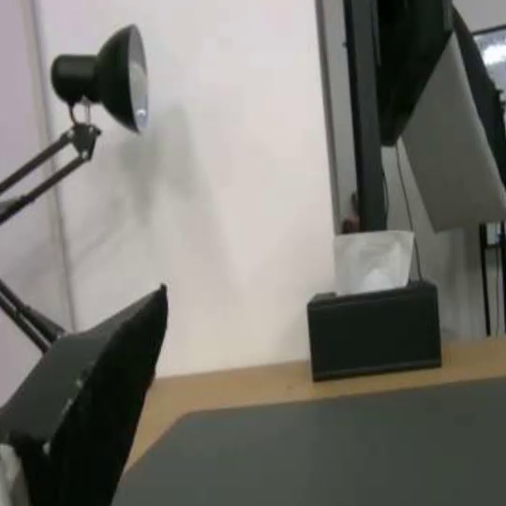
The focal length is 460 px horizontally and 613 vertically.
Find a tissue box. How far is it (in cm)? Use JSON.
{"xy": [380, 332], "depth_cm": 70.2}
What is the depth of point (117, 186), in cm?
89.6
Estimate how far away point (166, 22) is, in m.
0.86
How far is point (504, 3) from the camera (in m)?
2.69
